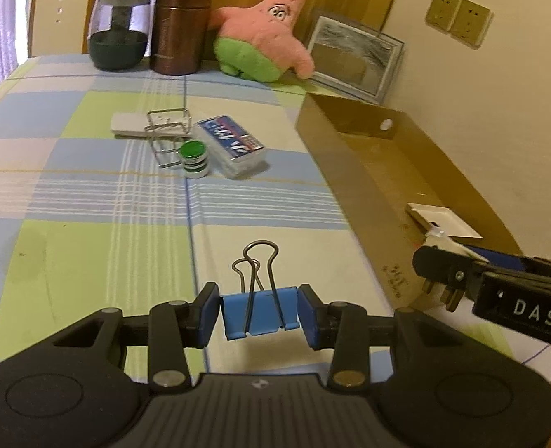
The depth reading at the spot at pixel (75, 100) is 38.5 centimeters.
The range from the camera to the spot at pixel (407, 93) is 60.3 centimeters.
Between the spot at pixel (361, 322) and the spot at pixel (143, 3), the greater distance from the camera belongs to the spot at pixel (143, 3).
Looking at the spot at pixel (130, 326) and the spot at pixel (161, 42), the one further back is the spot at pixel (161, 42).
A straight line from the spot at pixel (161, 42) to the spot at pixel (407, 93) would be 52.9 centimeters long.
